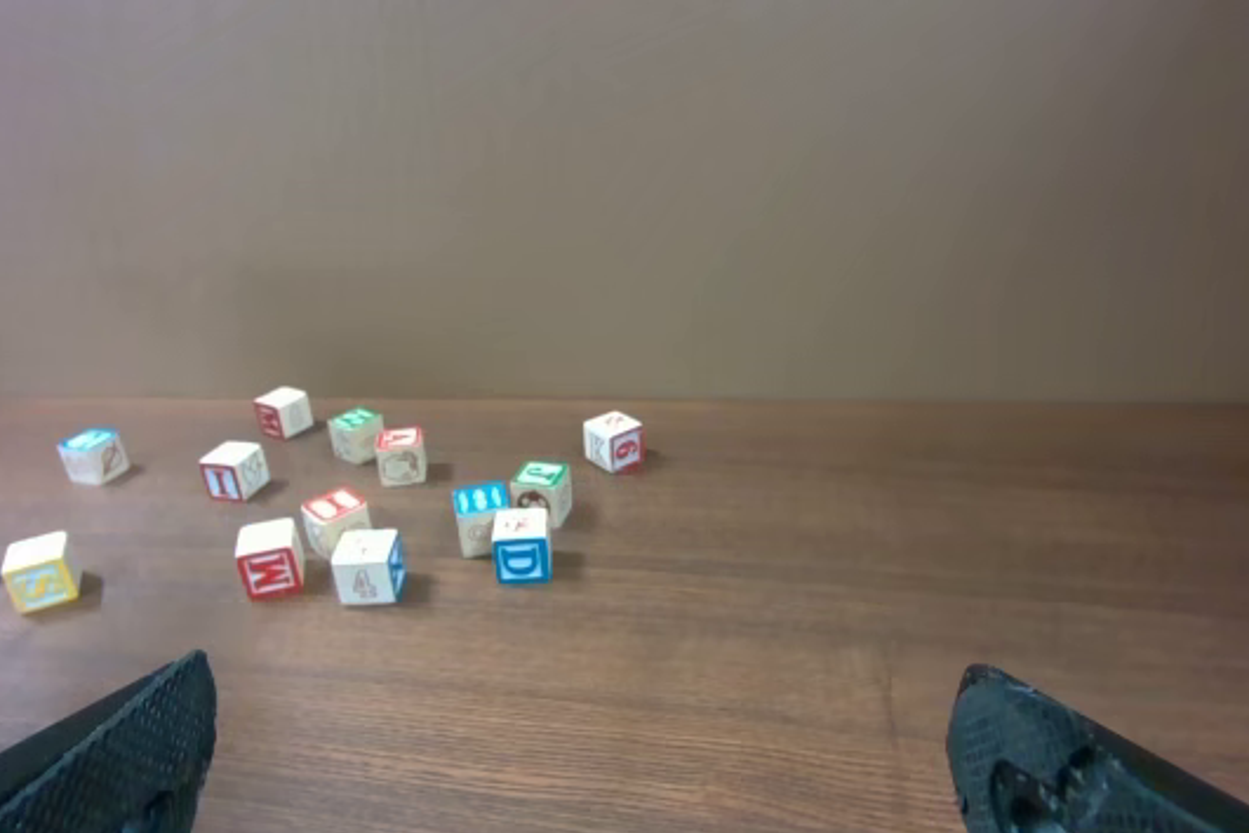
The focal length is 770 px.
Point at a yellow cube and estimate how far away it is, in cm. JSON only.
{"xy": [38, 575], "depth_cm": 41.7}
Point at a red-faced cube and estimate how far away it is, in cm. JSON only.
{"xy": [269, 554], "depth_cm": 41.1}
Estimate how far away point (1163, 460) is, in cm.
49.1
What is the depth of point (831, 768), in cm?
29.6
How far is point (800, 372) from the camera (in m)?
0.61
